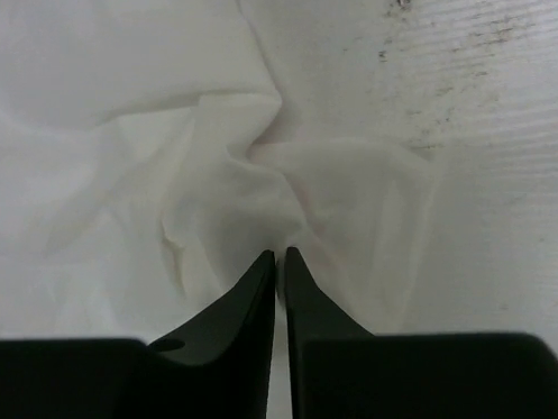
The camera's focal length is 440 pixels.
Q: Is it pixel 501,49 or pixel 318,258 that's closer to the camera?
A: pixel 501,49
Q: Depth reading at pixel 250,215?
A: around 17 cm
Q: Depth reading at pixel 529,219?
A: around 14 cm
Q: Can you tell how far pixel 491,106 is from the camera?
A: around 14 cm
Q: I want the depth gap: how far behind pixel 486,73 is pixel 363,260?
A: around 3 cm
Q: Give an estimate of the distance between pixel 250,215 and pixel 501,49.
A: around 10 cm
